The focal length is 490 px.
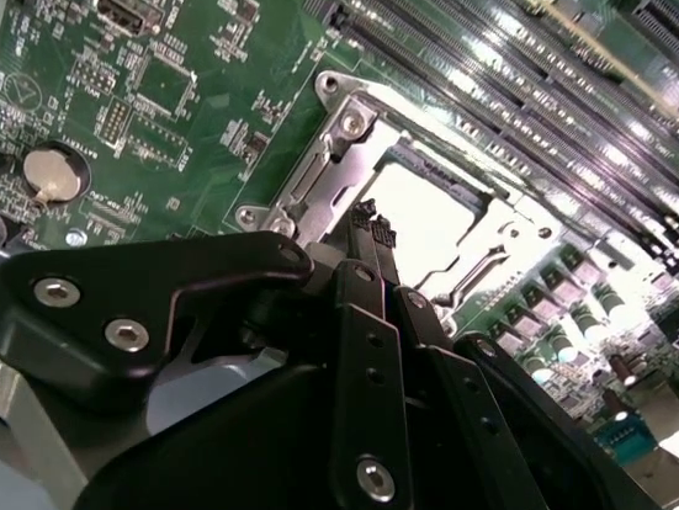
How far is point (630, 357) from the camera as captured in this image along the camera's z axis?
211mm

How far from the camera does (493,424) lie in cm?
8.5

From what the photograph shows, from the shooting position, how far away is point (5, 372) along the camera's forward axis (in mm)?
69

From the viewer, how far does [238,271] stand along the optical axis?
0.097 m

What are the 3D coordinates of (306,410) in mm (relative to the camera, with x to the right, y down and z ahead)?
(-5, 26, 79)

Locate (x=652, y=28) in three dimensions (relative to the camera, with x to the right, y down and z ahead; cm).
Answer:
(8.7, -6.3, 13.8)

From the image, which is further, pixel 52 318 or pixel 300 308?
pixel 300 308

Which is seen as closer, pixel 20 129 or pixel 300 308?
pixel 300 308

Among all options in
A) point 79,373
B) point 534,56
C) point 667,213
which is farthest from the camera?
point 667,213

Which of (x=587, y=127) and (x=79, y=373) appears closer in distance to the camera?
(x=79, y=373)

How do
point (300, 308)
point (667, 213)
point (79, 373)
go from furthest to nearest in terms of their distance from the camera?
point (667, 213)
point (300, 308)
point (79, 373)

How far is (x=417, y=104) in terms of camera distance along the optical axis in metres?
0.158

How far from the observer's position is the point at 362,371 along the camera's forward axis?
0.272 feet

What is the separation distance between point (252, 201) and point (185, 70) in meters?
0.049

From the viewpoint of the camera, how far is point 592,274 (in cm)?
18.2

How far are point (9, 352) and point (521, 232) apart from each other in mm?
157

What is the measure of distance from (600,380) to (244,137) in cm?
18.4

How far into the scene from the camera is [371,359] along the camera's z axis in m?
0.087

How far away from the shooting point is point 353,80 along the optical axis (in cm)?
15.4

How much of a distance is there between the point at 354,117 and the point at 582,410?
176mm

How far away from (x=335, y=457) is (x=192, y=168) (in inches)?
5.26

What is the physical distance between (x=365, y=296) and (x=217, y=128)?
0.088 metres

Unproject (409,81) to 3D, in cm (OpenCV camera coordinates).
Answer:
(2.2, -5.4, 15.5)
